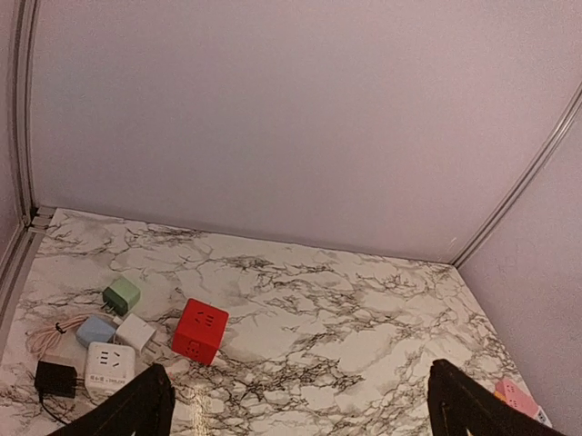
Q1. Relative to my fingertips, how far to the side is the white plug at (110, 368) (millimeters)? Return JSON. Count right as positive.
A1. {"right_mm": -207}

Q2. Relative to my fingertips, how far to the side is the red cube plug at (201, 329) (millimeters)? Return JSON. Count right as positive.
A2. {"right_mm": -123}

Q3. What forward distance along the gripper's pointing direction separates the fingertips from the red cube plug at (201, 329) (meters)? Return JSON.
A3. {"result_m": 0.212}

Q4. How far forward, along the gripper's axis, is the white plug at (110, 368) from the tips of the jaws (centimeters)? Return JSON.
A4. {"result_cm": 11.8}

